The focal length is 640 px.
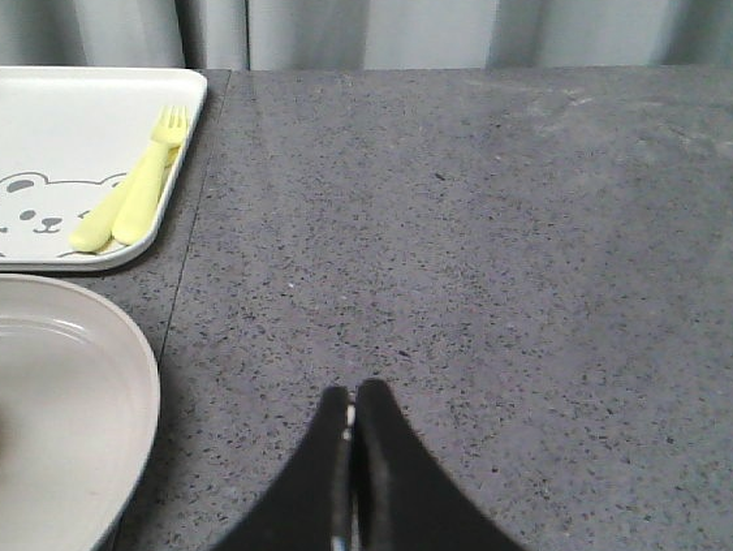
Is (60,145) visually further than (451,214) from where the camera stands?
Yes

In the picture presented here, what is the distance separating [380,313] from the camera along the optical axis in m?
0.358

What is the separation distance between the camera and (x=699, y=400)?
1.047 ft

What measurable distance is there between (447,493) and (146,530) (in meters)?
0.219

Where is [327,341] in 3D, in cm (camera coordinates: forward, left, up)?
(33.9, 2.1, -3.5)

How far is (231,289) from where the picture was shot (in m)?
0.369

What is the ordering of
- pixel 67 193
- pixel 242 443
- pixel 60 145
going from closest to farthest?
1. pixel 242 443
2. pixel 67 193
3. pixel 60 145

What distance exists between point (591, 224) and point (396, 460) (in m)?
0.375

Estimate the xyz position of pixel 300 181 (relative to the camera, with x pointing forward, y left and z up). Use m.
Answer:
(0.457, 0.048, 0.067)

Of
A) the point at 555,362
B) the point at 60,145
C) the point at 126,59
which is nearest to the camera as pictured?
the point at 555,362

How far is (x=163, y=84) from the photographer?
55.7 centimetres

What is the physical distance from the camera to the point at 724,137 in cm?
52.2

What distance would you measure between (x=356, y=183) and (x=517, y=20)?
27.6 centimetres

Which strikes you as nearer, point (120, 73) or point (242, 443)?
point (242, 443)

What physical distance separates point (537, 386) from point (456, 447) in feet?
0.187

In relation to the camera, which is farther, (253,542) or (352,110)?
(352,110)

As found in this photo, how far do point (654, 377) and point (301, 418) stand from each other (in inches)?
7.00

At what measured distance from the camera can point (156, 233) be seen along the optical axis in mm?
405

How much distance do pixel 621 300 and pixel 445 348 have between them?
4.41 inches

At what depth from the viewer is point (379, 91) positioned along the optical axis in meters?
0.572

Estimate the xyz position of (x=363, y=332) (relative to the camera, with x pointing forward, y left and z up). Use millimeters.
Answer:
(346, 1, -31)

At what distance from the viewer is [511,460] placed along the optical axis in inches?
11.41

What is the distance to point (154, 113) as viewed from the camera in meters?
0.521
